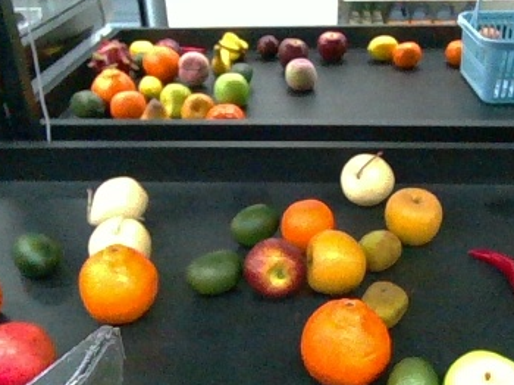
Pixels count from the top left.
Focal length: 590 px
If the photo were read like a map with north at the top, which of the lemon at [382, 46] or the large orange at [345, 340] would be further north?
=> the lemon
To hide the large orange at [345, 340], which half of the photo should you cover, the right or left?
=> right
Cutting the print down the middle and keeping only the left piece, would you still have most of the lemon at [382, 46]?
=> no
